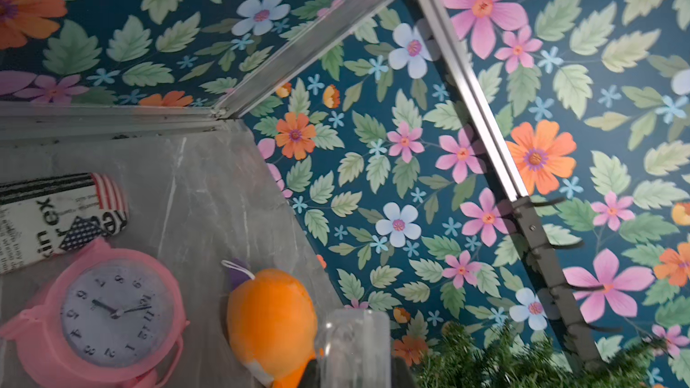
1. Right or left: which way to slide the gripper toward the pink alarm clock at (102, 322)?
left
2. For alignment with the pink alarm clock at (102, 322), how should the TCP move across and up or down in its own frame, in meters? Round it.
left: 0.21 m and down: 0.10 m
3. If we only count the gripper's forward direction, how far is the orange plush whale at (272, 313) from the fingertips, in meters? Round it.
approximately 0.19 m
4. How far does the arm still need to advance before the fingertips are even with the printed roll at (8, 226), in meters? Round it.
approximately 0.13 m
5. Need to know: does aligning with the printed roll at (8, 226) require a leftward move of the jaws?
yep
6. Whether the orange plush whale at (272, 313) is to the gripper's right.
nope
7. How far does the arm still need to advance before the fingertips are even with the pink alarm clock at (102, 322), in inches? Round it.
approximately 5 in
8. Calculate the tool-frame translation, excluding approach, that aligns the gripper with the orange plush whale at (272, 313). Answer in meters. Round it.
left: 0.10 m and down: 0.17 m
